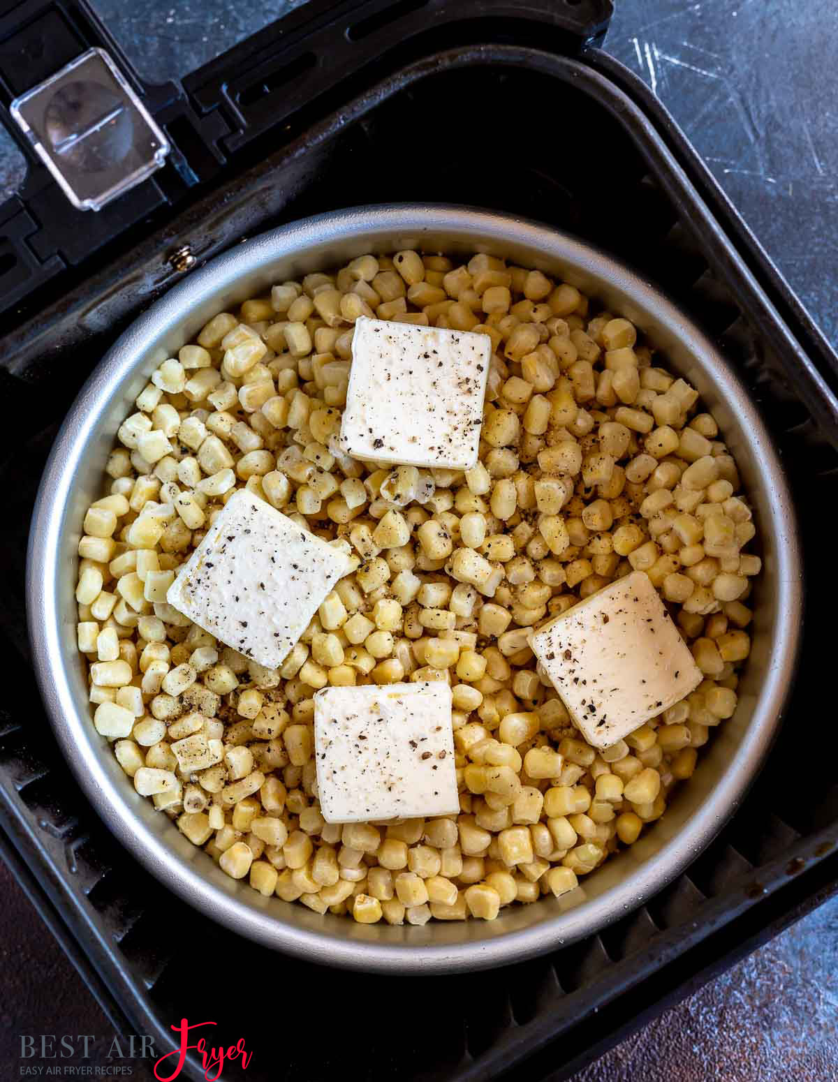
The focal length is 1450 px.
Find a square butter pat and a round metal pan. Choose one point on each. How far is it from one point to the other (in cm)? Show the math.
Square butter pat: at (257, 580), depth ≈ 34.3 cm
Round metal pan: at (86, 486), depth ≈ 35.7 cm
Difference across the image ≈ 4.9 cm
Depth difference = 35.7 − 34.3 = 1.4 cm
Distance = √(difference across the image² + depth difference²) = √(4.9² + 1.4²) = 5.1 cm
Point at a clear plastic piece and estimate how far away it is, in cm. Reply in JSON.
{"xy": [91, 131], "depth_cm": 32.3}
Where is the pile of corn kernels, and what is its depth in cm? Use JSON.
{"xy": [411, 586], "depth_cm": 35.3}
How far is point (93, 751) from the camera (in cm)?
34.2
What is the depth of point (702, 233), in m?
0.332
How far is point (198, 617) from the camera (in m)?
0.344
